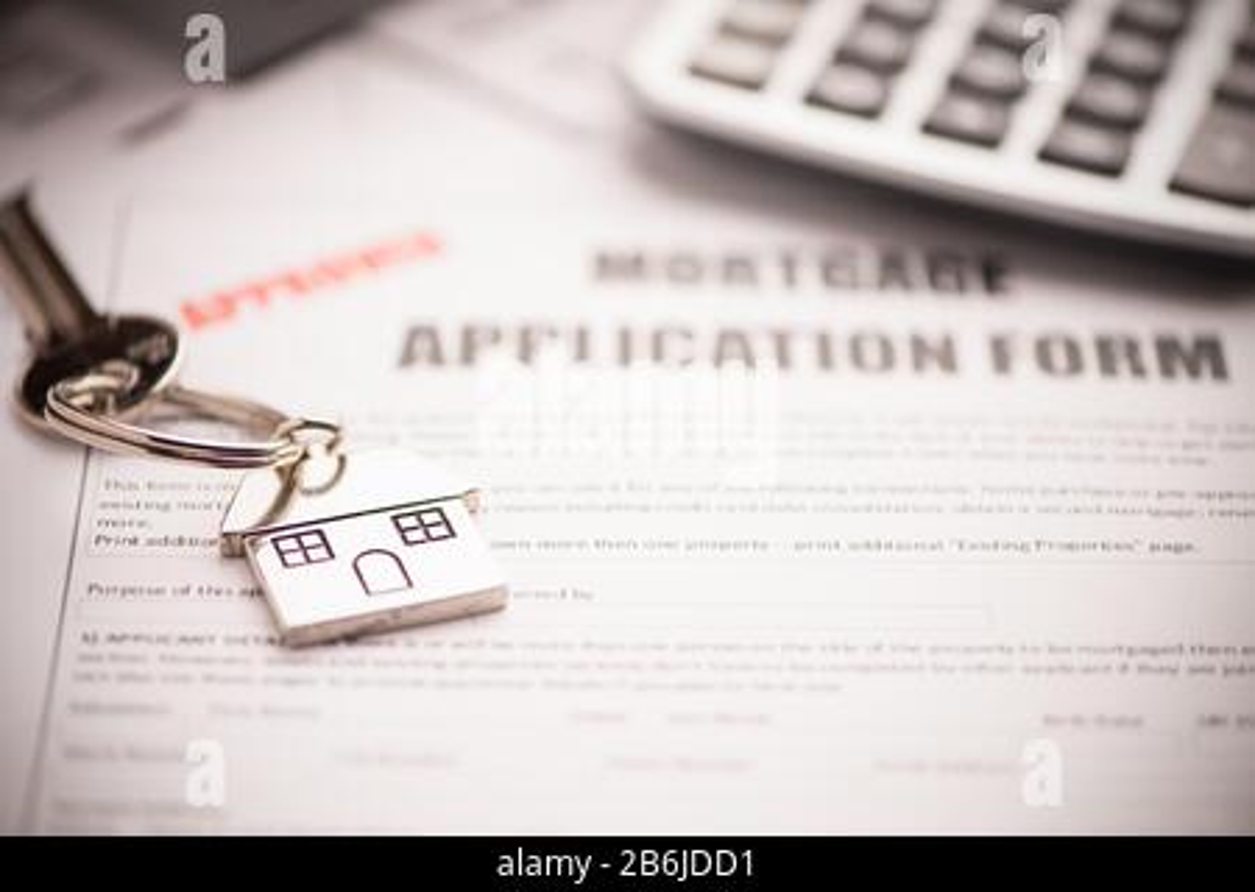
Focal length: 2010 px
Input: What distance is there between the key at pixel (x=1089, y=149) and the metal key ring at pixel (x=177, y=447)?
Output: 13.5cm
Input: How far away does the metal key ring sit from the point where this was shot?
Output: 23.4cm
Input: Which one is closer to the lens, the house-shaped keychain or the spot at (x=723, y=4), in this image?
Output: the house-shaped keychain
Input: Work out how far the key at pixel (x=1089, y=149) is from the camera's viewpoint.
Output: 28.5cm
